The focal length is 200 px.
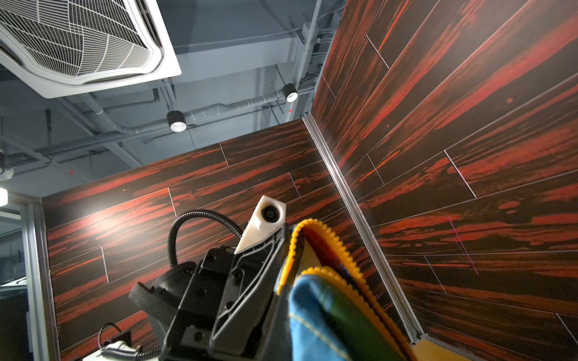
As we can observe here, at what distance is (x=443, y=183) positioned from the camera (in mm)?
484

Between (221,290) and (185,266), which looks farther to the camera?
(185,266)

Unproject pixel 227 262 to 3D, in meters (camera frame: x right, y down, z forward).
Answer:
(-0.058, 0.069, 0.175)

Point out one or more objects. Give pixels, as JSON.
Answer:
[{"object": "zipper teeth", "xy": [339, 248]}]

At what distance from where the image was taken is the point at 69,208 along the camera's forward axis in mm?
676

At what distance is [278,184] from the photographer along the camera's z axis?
2.818 feet

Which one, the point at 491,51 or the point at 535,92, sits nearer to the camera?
the point at 535,92

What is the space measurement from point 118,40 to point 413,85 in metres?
1.84

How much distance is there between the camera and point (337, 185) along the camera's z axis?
0.91m

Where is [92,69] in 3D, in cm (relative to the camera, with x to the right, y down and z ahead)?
(-143.0, -72.4, 143.3)

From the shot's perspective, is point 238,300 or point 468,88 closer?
point 238,300

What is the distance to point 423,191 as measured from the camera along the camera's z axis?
0.54m

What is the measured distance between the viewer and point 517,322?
44.1cm

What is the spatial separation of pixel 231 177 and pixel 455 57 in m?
0.74

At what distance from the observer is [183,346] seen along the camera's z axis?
0.14m

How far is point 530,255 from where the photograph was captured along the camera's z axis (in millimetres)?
377

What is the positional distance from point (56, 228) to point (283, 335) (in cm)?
95.9

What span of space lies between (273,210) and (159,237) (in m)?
0.67
